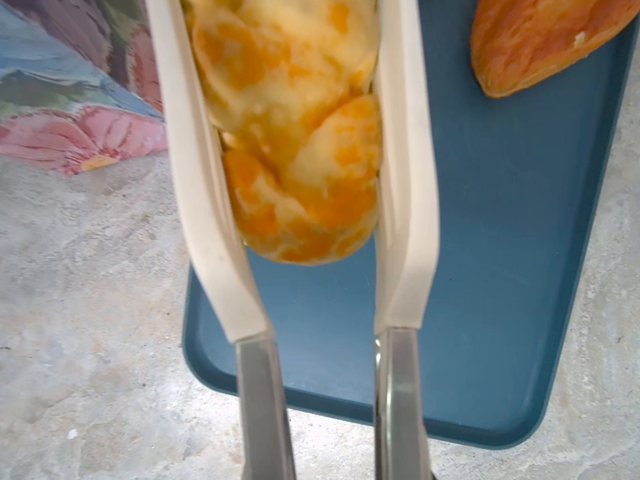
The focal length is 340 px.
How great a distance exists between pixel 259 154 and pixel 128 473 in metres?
0.299

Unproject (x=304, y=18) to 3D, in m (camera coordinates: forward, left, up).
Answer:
(0.086, 0.003, 0.048)

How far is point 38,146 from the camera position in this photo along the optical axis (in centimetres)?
23.0

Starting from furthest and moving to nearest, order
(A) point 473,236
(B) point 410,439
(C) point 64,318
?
(C) point 64,318 → (A) point 473,236 → (B) point 410,439

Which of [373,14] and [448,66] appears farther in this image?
[448,66]

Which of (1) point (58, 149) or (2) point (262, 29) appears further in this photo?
(1) point (58, 149)

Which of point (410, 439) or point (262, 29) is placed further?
point (262, 29)

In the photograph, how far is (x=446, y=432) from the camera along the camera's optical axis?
23.2 centimetres

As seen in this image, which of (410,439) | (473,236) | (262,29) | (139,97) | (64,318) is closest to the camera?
(410,439)

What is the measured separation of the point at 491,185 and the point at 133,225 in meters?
0.267

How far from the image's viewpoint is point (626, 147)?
235mm

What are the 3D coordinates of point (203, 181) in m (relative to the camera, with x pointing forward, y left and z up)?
(0.077, 0.025, 0.011)

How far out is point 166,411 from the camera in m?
0.262

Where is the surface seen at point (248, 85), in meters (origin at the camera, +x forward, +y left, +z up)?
(0.087, 0.017, 0.034)

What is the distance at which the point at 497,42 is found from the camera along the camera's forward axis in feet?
0.700

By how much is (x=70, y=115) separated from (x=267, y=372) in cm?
21.7

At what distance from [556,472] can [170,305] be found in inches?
12.68

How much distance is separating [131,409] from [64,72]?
223 millimetres

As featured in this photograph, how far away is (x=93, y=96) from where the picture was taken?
0.196 metres

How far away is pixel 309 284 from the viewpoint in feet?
0.816

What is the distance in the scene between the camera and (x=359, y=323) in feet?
0.800

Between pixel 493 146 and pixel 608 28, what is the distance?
85 mm

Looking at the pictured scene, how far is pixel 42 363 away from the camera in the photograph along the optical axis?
27.4cm
